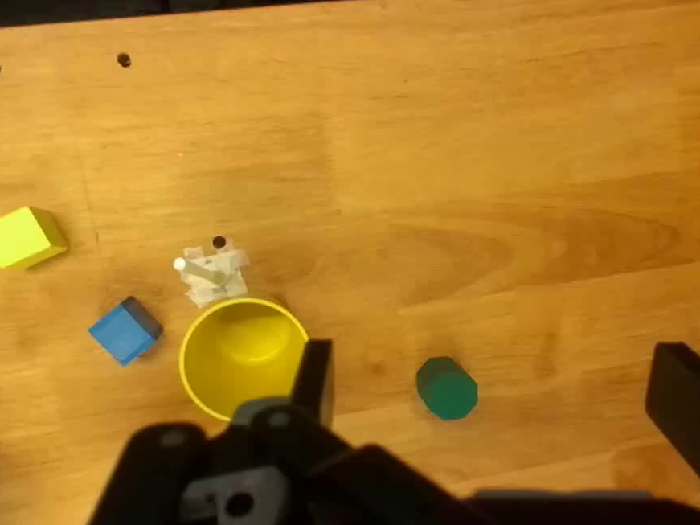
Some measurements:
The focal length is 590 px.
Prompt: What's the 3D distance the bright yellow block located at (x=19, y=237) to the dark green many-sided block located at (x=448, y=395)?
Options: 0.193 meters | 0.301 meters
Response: 0.301 meters

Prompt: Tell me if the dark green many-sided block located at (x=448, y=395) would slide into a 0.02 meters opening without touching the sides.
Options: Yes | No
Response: No

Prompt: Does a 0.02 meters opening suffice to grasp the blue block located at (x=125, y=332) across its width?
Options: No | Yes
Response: No

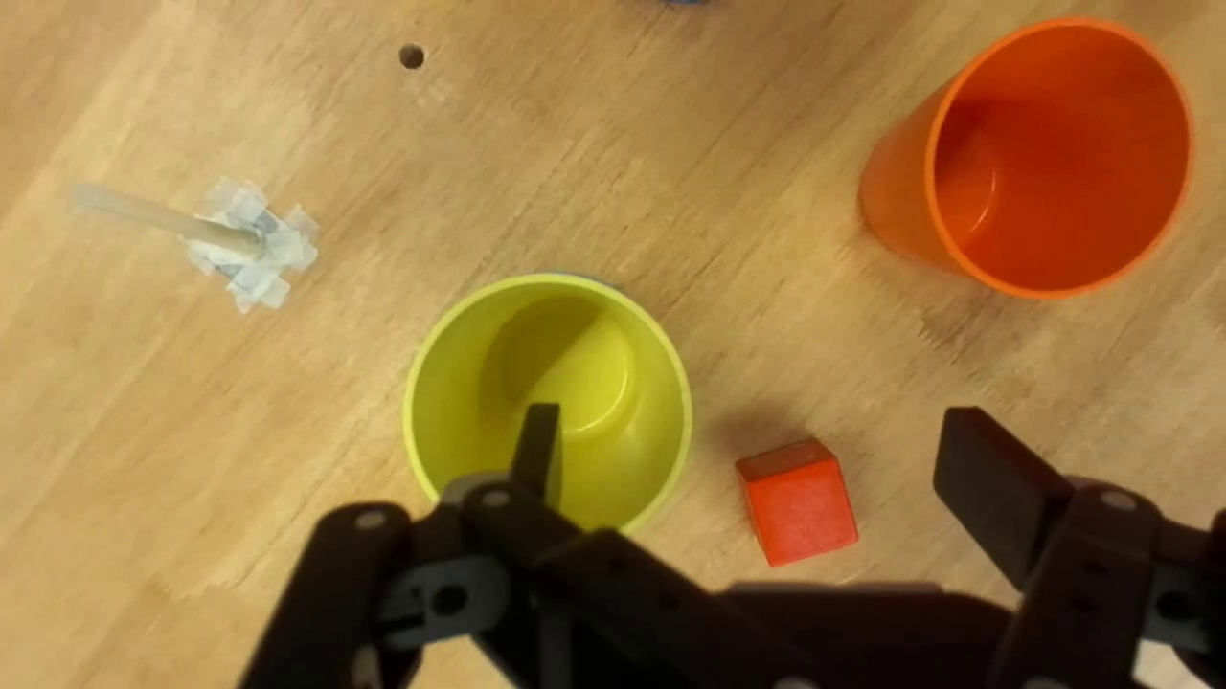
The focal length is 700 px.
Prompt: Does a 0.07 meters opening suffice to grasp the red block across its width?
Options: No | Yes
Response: Yes

